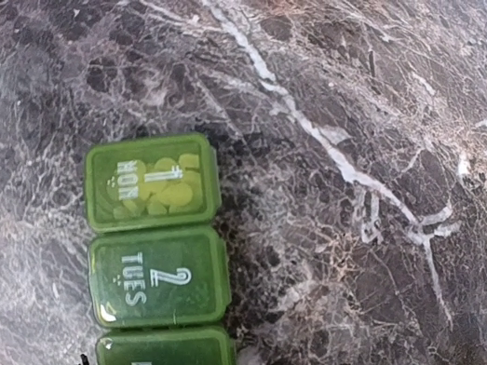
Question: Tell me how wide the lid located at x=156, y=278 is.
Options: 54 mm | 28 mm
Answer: 28 mm

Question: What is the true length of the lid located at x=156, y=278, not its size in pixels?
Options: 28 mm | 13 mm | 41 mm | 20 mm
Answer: 41 mm

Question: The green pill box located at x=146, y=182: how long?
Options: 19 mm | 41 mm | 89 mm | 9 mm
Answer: 41 mm

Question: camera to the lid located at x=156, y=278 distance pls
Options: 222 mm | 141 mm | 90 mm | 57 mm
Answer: 90 mm

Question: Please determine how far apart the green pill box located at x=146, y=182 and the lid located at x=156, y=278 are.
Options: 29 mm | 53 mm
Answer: 29 mm

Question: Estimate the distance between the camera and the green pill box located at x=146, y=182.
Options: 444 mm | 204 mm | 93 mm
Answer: 93 mm

